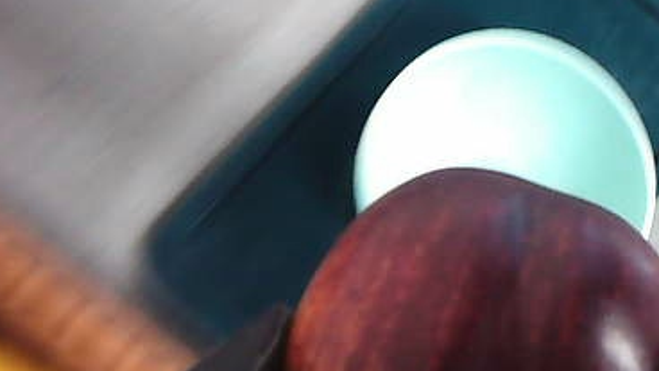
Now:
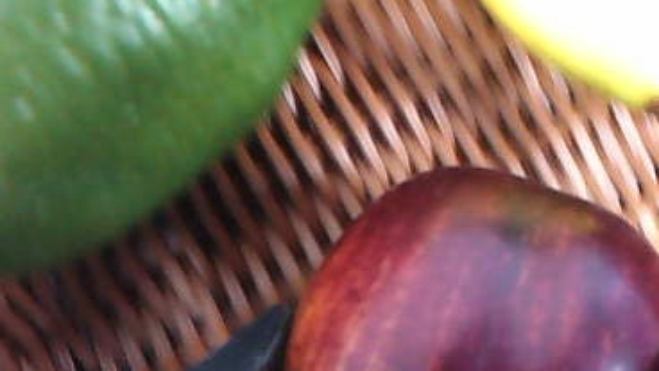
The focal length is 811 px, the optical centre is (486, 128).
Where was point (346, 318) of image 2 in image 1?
moved
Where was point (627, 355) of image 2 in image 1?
moved
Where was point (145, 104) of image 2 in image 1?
out of view
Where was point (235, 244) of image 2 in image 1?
out of view
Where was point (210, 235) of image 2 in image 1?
out of view
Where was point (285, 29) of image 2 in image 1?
out of view
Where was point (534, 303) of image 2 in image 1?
moved
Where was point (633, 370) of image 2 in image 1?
moved
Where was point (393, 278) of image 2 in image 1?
moved
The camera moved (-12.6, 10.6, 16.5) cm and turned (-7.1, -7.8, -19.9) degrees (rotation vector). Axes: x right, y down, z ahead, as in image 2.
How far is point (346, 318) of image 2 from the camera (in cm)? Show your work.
In image 1: it moved, so can't triangulate
Depth ~ 9.5 cm
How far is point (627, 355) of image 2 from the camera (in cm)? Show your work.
In image 1: it moved, so can't triangulate
Depth ~ 9.4 cm
